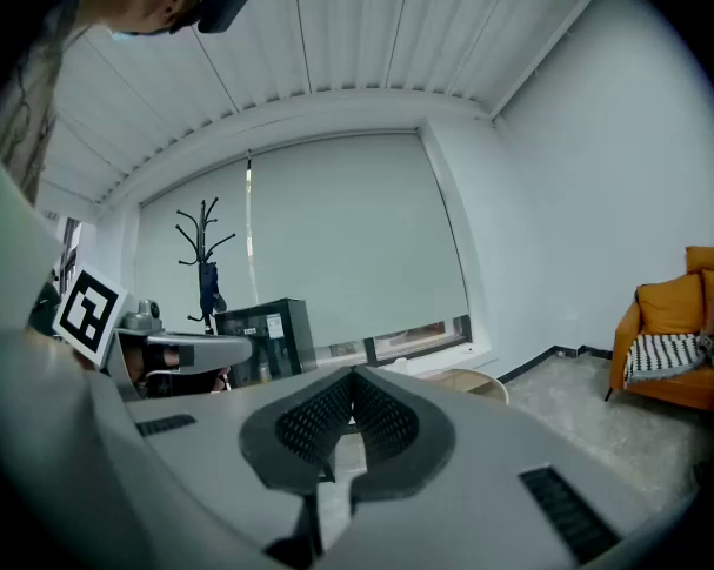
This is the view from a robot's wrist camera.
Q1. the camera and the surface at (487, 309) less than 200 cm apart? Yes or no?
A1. yes

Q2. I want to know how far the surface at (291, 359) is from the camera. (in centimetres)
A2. 73.2 cm

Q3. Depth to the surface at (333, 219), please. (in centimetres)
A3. 135.5 cm

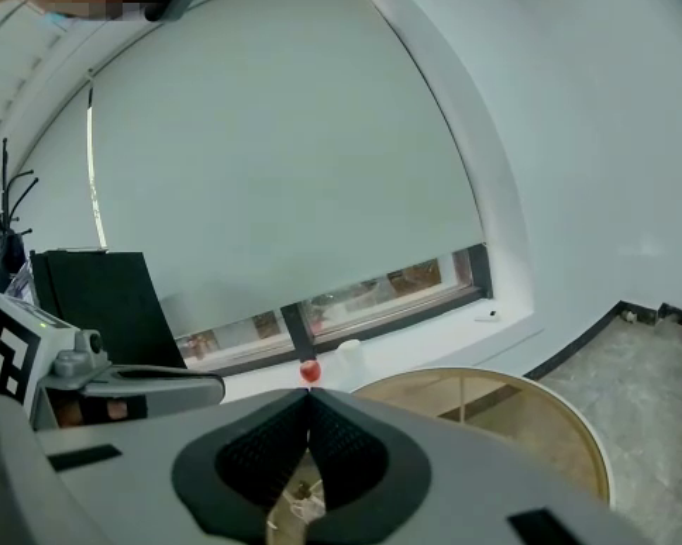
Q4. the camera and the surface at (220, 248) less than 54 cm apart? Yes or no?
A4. no

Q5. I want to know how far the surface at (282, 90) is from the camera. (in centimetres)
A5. 70.2 cm

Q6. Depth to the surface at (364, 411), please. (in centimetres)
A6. 7.2 cm

